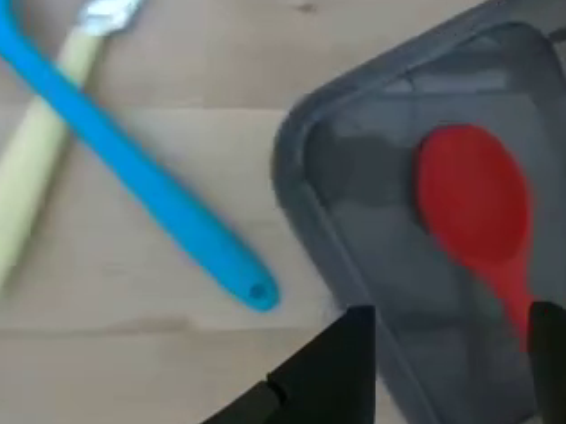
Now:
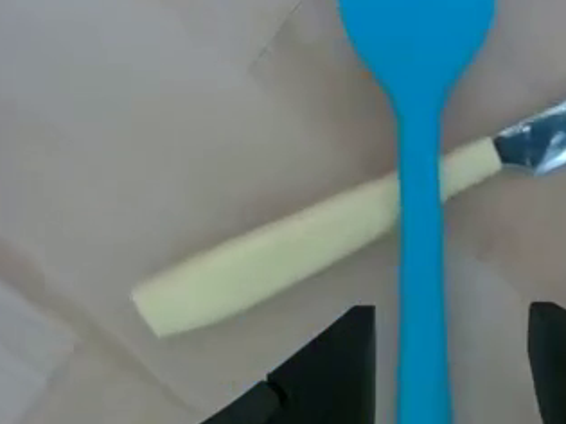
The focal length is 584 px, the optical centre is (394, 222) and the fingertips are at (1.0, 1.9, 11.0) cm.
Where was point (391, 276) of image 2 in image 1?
[100, 159]
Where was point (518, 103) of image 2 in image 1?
out of view
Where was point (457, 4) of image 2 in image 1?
out of view
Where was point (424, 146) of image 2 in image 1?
[36, 64]
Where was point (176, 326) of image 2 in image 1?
out of view
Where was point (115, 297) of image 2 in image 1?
out of view
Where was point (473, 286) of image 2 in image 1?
[156, 126]
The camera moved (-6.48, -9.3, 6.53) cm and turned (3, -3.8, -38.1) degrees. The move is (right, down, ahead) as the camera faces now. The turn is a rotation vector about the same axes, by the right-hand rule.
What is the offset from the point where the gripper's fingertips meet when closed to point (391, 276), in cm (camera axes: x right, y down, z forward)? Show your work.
Same point in image 1: (100, 159)
Lens distortion: small
With the camera's turn undone = (100, 159) rotated by (-3, 3.8, 38.1) degrees = (234, 40)
Parallax in y = 40 − 276 = -236 px
Pixels from centre = 40 − 222 = -182 px
Depth = (focal length × move down − pixels from centre × move ahead) / parallax = (584 × (-9.3) − (-182) × 6.53) / (-236) = (-5431.2 − (-1188.46)) / (-236) = -4242.74 / (-236) = 18.0 cm
Right of the camera = (x − centre x) × depth / focal length = (391 − 394) × 18.0 / 584 = -0.1 cm
Down from the camera = (y − centre y) × depth / focal length = (276 − 222) × 18.0 / 584 = 1.7 cm
From the fingertips = (right, down, depth) − fingertips = (-0.1, 1.7, 18.0) − (1.0, 1.9, 11.0) = (-1.1, -0.2, 7.0) cm
Would closing now pinch that exact spot? no
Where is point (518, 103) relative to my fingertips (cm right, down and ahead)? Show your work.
Same point in image 1: out of view, so can't triangulate
Estimated depth ≈ 16.3 cm
Right of the camera = (x − centre x) × depth / focal length = (518 − 394) × 16.3 / 584 = 3.5 cm
Down from the camera = (y − centre y) × depth / focal length = (103 − 222) × 16.3 / 584 = -3.3 cm
From the fingertips = (right, down, depth) − fingertips = (3.5, -3.3, 16.3) − (1.0, 1.9, 11.0) = (2.5, -5.2, 5.3) cm
Would closing now pinch that exact spot? no
